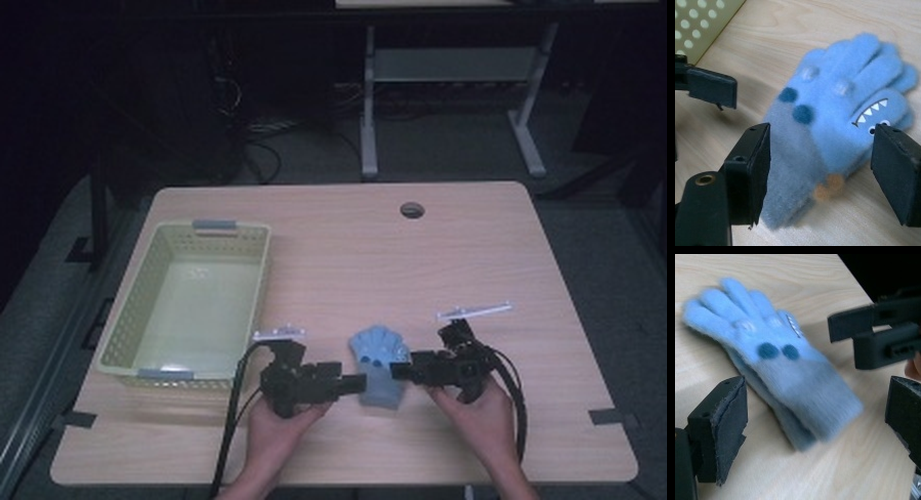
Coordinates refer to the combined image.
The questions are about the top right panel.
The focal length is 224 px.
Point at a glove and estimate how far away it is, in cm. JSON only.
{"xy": [839, 123], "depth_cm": 13.3}
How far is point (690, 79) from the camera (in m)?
0.17
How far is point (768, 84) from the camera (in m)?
0.20
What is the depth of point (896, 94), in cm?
12.9
